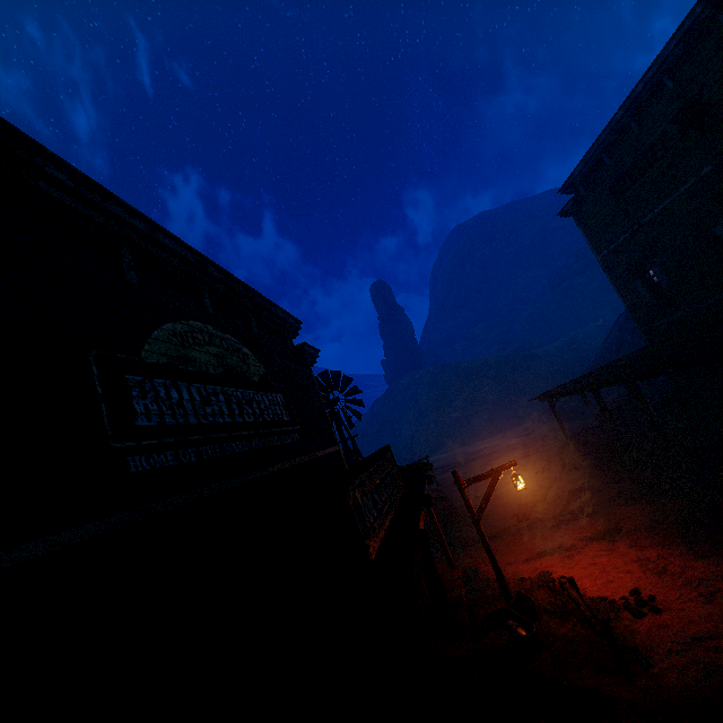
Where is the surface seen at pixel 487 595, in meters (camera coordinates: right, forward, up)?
(3.29, 9.45, -6.12)

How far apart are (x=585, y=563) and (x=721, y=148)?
13279 millimetres

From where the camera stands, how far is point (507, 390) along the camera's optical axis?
5003 cm

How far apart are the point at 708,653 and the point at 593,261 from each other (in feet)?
272

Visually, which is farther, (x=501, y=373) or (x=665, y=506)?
(x=501, y=373)

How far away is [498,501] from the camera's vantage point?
17.4 meters

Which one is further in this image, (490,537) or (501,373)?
(501,373)

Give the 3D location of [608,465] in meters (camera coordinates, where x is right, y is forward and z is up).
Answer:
(10.95, 16.03, -4.63)

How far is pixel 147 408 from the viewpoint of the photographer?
4.19 meters

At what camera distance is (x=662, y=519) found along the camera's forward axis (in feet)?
32.8

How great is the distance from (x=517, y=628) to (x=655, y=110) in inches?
666

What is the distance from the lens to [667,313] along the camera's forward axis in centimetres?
1534

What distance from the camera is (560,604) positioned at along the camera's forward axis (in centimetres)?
780

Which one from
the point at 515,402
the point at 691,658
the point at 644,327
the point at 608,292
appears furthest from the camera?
the point at 608,292

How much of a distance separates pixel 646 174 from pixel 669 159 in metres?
0.99

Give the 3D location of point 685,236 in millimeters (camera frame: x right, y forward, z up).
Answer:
(12031, 13438, 4640)

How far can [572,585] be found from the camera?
724 centimetres

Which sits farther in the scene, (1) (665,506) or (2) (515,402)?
(2) (515,402)

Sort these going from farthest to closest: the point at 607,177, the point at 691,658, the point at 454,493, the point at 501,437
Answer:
the point at 501,437
the point at 454,493
the point at 607,177
the point at 691,658

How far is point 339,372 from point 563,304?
72.8m

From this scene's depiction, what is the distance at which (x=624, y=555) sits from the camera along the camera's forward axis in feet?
29.7

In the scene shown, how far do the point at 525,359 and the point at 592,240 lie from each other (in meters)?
40.6

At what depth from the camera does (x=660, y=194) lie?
13758 mm
